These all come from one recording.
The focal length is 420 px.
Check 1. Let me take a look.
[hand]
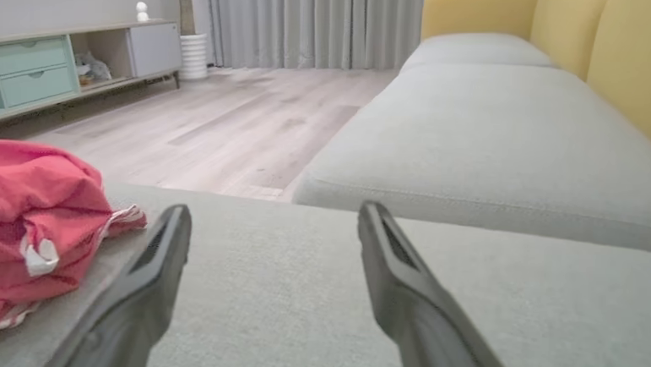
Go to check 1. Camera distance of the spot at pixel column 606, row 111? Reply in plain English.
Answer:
That's 0.91 meters.
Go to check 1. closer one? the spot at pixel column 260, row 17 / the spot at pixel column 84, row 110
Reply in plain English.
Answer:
It's the spot at pixel column 84, row 110.
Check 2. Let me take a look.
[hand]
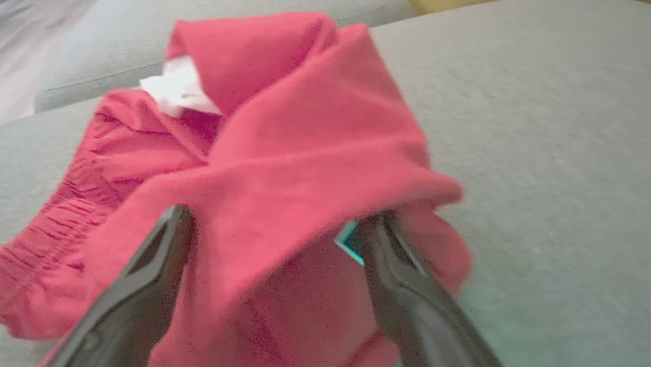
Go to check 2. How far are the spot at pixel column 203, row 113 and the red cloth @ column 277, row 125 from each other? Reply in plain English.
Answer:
Somewhere around 0.07 meters.
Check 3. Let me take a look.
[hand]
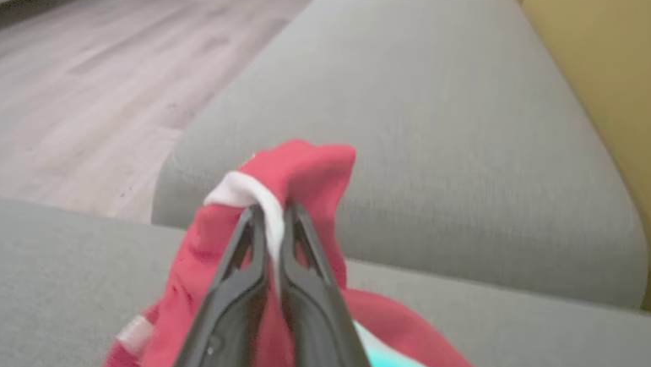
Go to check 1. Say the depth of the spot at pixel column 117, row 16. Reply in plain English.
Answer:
Roughly 2.78 meters from the viewpoint.
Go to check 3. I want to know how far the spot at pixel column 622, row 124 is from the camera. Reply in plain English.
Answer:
I'd say 0.61 meters.
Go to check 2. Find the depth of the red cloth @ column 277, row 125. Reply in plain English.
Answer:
Looks like 0.11 meters.
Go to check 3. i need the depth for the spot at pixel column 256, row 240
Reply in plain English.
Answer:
0.09 meters.
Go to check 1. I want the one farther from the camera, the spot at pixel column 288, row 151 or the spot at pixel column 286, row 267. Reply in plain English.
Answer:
My answer is the spot at pixel column 288, row 151.
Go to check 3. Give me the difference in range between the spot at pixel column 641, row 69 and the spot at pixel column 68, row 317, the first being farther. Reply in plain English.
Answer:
0.34 meters farther.
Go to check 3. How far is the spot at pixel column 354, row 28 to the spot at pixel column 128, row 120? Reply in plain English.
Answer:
~0.81 meters
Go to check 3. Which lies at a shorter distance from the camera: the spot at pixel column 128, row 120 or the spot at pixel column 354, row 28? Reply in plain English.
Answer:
The spot at pixel column 354, row 28 is closest.
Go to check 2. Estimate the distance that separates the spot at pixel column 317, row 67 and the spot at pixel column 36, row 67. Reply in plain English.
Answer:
Around 1.98 meters.
